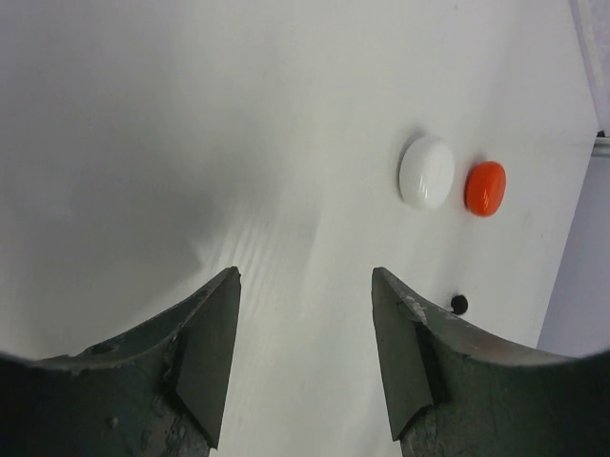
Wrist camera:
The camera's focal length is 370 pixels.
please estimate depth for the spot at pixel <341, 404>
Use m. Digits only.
0.246
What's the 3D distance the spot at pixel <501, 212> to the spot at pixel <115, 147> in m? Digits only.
0.380
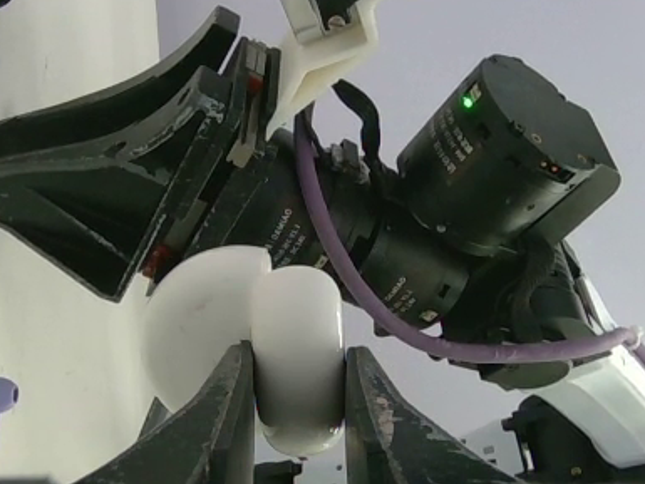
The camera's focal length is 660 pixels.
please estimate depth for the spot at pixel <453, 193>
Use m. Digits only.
0.239
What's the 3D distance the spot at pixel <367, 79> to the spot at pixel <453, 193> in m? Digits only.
0.591
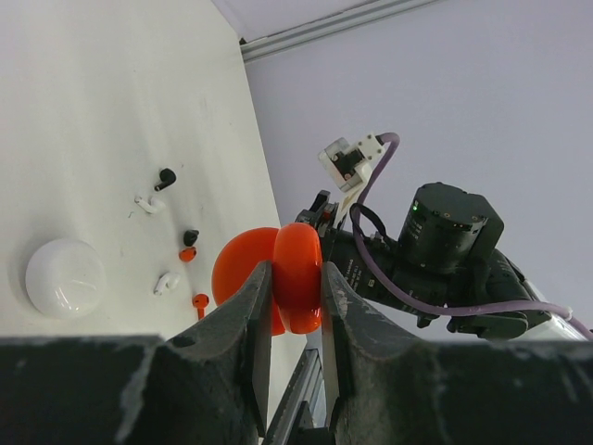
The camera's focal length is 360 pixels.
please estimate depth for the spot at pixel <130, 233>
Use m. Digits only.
0.302
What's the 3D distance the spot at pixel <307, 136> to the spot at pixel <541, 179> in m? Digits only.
0.515
